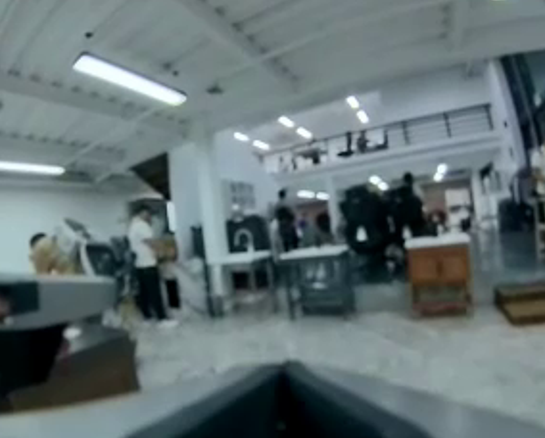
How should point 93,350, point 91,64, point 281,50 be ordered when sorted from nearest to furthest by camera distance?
point 93,350 → point 91,64 → point 281,50

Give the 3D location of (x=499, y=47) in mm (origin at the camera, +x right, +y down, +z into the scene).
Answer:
(2393, -1847, 2299)

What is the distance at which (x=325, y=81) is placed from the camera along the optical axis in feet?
10.820

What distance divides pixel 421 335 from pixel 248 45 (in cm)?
310.5

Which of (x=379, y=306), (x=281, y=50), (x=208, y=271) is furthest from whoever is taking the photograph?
(x=208, y=271)

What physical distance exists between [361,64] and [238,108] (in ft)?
5.673

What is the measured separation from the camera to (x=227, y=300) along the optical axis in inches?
158.01

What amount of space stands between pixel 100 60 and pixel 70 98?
3.878 feet

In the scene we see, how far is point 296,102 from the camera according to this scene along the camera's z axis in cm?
379.4

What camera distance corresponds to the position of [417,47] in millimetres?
2728

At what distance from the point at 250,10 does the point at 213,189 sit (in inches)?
98.92

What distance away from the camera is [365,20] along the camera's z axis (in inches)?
89.65

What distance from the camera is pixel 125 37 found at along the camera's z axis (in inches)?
86.05

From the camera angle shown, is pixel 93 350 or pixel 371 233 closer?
pixel 93 350

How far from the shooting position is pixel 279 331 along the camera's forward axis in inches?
117.34

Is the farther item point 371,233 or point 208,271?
point 208,271

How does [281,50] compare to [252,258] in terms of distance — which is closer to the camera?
[281,50]

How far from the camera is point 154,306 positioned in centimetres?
375.2

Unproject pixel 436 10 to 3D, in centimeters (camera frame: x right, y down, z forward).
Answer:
(154.6, -200.5, 217.3)

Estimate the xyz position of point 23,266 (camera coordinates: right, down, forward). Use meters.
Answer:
(-4.541, 0.835, 4.322)

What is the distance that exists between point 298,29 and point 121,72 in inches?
65.60

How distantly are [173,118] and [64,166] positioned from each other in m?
2.101

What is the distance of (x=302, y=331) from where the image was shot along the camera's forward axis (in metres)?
2.888
